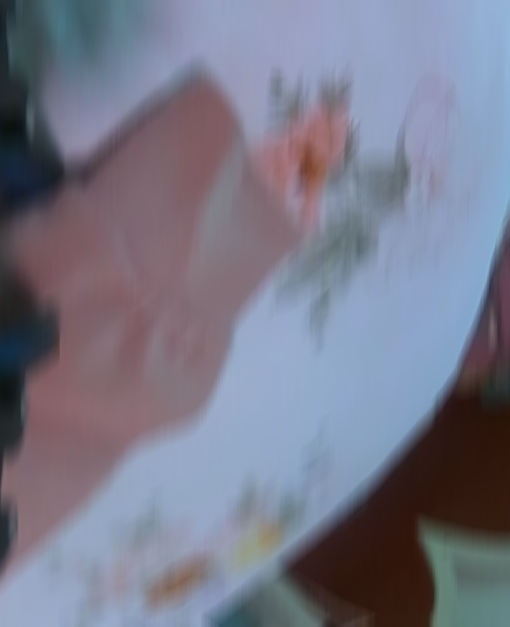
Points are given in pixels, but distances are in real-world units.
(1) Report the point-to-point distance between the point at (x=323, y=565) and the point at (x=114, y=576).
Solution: 41.1 inches
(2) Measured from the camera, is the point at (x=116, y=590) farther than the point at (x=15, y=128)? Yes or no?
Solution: Yes
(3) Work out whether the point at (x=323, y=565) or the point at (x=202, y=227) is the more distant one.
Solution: The point at (x=323, y=565)
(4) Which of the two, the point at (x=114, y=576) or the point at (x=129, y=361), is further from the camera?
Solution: The point at (x=114, y=576)
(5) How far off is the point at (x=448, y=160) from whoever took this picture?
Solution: 11.2 inches
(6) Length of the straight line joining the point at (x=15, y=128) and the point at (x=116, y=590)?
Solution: 12.4 inches
